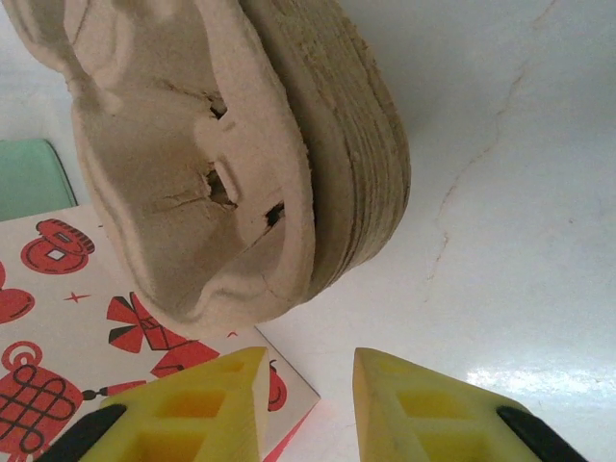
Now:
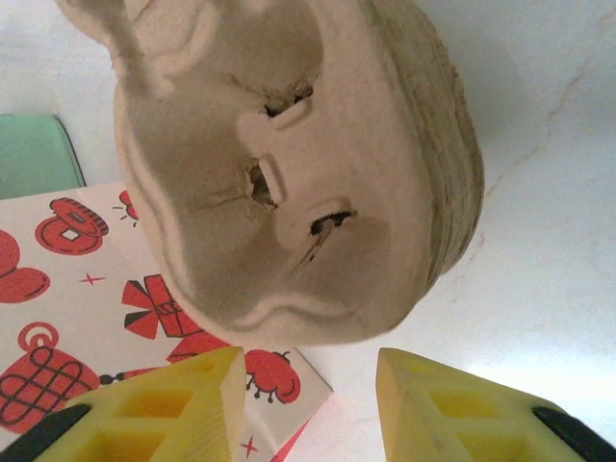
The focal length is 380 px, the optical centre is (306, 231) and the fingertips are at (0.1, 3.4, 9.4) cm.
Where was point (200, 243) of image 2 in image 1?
[159, 244]
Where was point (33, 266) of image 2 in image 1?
[18, 287]
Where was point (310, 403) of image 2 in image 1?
[297, 410]
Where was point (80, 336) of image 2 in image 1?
[64, 353]
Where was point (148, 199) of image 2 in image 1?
[108, 207]
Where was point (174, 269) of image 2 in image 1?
[136, 272]
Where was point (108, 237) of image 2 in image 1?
[94, 255]
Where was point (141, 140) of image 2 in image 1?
[100, 153]
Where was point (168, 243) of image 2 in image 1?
[128, 246]
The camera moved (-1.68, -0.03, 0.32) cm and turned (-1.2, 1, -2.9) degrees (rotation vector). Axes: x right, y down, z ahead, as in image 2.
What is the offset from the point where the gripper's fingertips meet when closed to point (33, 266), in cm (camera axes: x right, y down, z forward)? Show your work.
Same point in image 1: (18, 287)
Lens distortion: small
Without the rotation = (18, 287) rotated by (1.2, -1, 2.9) degrees = (6, 265)
Shift in x = 6 - 33 = -27 px
Pixels from centre = 6 - 306 = -300 px
Depth = (focal length * move right - pixels from centre * move ahead) / shift = (380 * (-1.68) - (-300) * 0.32) / (-27) = (-638.4 - (-96)) / (-27) = -542.4 / (-27) = 20.1 cm
Right of the camera ~ -14.7 cm
Down from the camera ~ 1.9 cm
Offset = (right, down, depth) - fingertips = (-14.7, 1.9, 20.1) - (0.1, 3.4, 9.4) = (-14.8, -1.5, 10.7) cm
If I closed now, would that point be between the fingertips? no
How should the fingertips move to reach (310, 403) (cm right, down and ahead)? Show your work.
Same point in image 1: (297, 410)
Lens distortion: small
Without the rotation = (297, 410) rotated by (1.2, -1, 2.9) degrees = (282, 400)
Shift in x = 282 - 310 = -28 px
Pixels from centre = 282 - 306 = -24 px
Depth = (focal length * move right - pixels from centre * move ahead) / shift = (380 * (-1.68) - (-24) * 0.32) / (-28) = (-638.4 - (-7.68)) / (-28) = -630.72 / (-28) = 22.5 cm
Right of the camera = (x - centre x) * depth / focal length = (310 - 306) * 22.5 / 380 = 0.2 cm
Down from the camera = (y - centre y) * depth / focal length = (403 - 231) * 22.5 / 380 = 10.2 cm
Offset = (right, down, depth) - fingertips = (0.2, 10.2, 22.5) - (0.1, 3.4, 9.4) = (0.1, 6.8, 13.1) cm
If I closed now, would that point be between the fingertips? no
